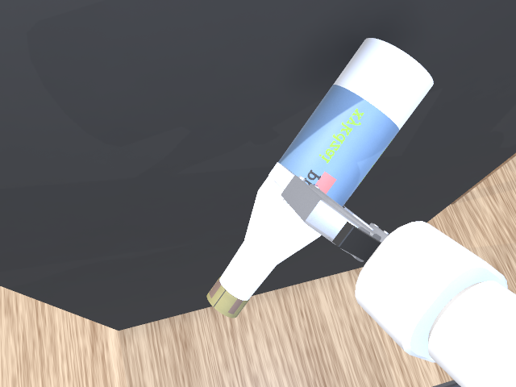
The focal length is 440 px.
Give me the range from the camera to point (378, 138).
30.7 centimeters
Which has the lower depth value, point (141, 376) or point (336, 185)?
point (336, 185)
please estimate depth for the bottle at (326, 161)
30.6 centimeters
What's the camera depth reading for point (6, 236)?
48.6 centimeters
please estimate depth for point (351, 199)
69.7 centimeters
